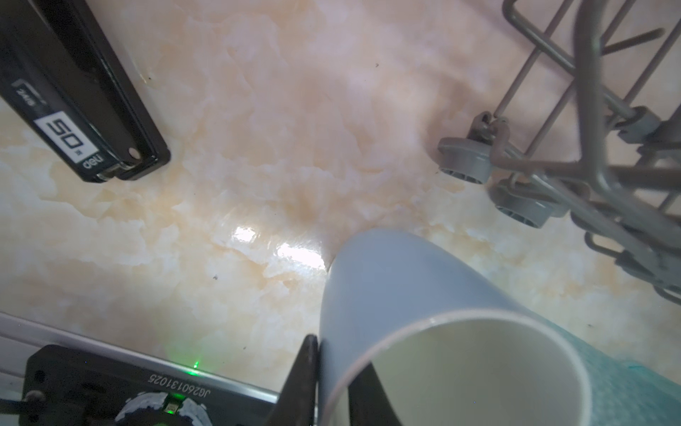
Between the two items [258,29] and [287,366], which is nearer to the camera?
[258,29]

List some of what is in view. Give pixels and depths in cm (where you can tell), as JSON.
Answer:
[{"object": "light-blue mug", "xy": [405, 288]}, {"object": "dish rack", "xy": [590, 92], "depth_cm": 5.5}, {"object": "tabletop", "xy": [258, 147], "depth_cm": 14.7}]

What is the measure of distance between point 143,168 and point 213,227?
4.9 cm

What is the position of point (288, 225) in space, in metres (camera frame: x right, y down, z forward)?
(-0.028, 0.008, 0.159)

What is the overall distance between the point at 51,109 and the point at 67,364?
170 millimetres

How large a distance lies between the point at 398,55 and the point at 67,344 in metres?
0.289

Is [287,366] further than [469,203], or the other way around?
[287,366]

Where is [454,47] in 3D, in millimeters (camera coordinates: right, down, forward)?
(73, -91, 139)

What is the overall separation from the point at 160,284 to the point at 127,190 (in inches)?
2.43

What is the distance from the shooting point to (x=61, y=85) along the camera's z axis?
100mm

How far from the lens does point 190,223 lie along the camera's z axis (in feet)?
0.509

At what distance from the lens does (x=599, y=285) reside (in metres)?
0.183

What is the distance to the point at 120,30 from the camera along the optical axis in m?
0.129

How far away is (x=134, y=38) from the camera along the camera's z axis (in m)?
0.130

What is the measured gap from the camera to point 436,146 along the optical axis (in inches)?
5.98

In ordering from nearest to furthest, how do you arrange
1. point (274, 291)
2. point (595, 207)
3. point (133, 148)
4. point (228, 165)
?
point (595, 207) < point (133, 148) < point (228, 165) < point (274, 291)

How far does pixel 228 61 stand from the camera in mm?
135

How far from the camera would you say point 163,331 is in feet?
0.565
